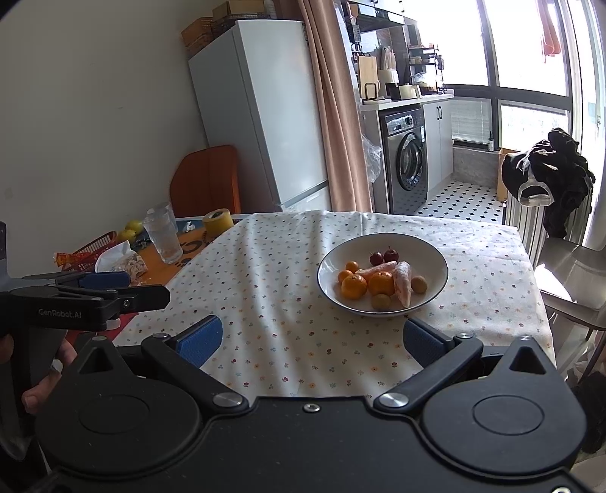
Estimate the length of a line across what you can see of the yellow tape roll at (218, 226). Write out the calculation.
Physical size ≈ 7.9 cm
Opposite edges: (205, 228), (232, 218)
Apparent size = sqrt((232 - 205)^2 + (228 - 218)^2) = 29 px
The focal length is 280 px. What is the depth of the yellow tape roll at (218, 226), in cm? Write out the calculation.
Distance from the camera = focal length * physical size / apparent size = 280 * 7.9 / 29 = 76.3 cm
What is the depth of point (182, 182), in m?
1.355
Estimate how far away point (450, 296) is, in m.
0.393
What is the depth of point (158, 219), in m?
0.613
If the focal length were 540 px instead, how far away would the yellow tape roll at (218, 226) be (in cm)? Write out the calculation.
Distance from the camera = focal length * physical size / apparent size = 540 * 7.9 / 29 = 147.1 cm
